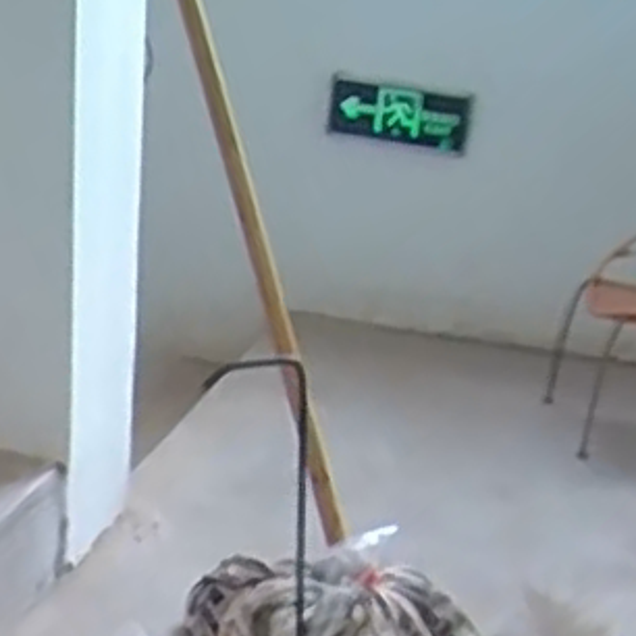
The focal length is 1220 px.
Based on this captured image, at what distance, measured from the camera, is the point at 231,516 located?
6.845ft

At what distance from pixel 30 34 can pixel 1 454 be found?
23.96 inches

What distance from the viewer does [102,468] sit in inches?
74.18

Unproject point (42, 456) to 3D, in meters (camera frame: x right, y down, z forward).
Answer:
(-0.400, 0.201, 1.763)

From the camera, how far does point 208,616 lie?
1.633 metres

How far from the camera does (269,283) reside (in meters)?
1.595

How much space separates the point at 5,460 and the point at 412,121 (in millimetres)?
1476

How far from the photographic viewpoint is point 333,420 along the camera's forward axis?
2.298 meters

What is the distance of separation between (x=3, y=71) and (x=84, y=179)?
17.9cm

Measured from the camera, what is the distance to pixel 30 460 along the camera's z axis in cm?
176.5

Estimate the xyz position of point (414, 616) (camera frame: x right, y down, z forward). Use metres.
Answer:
(0.127, 0.394, 1.626)

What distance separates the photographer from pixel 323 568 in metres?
1.599

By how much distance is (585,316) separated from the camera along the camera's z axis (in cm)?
254.6

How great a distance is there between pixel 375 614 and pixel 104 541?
0.509 m

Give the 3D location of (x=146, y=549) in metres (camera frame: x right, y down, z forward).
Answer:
(-0.271, 0.366, 1.926)

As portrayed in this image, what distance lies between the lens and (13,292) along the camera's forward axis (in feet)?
5.511

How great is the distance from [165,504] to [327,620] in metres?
0.600
